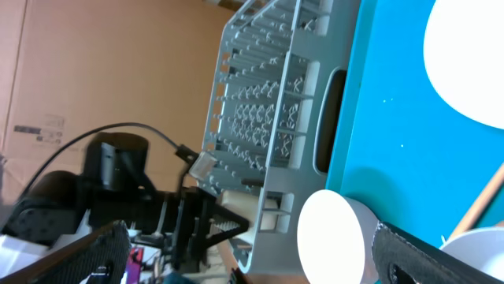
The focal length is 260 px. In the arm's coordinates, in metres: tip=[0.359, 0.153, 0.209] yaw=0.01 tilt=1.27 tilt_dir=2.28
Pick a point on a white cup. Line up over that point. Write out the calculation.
White cup: pixel (339, 223)
Going straight down, the gripper lands at: (491, 241)
Gap right in the image ≈ -0.137 m
Gap up in the image ≈ 0.021 m
Image right, in the arm's axes = (cos(yaw), sin(yaw)) = (cos(0.01), sin(0.01)) = (1.000, 0.010)
Image up, in the arm's axes = (-sin(yaw), cos(yaw)) = (-0.010, 1.000)
Move = gap right × image right + gap up × image up = -0.137 × (1.000, 0.010) + 0.021 × (-0.010, 1.000) = (-0.137, 0.020) m
Goal = tip + move = (0.359, 0.153) + (-0.137, 0.020) = (0.222, 0.173) m
Distance to move = √((-0.137)² + 0.020²) = 0.138 m
Lined up before the move (within 0.02 m)? 0.138 ≥ 0.02, so no
